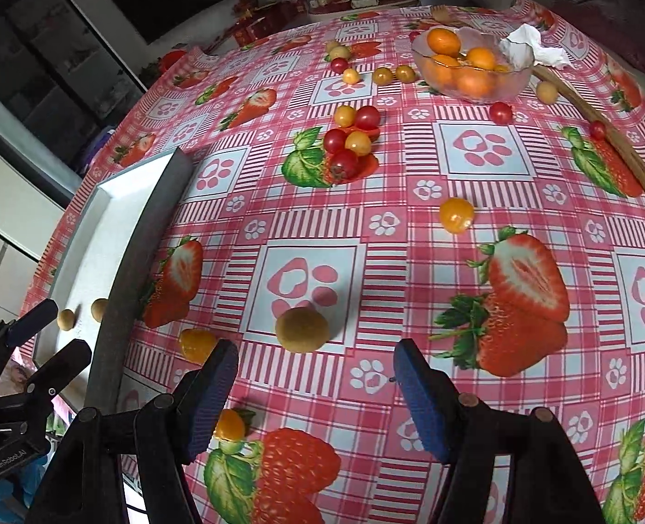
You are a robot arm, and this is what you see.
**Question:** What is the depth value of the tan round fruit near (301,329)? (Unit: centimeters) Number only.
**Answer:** 14.1

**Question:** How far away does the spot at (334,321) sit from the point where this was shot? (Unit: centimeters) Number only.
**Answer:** 16.0

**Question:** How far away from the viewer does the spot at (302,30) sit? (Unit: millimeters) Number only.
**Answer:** 465

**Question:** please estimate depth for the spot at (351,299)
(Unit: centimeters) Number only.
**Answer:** 16.2

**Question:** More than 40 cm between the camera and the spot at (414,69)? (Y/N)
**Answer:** N

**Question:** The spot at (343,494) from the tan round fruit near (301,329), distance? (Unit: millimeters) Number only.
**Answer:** 94

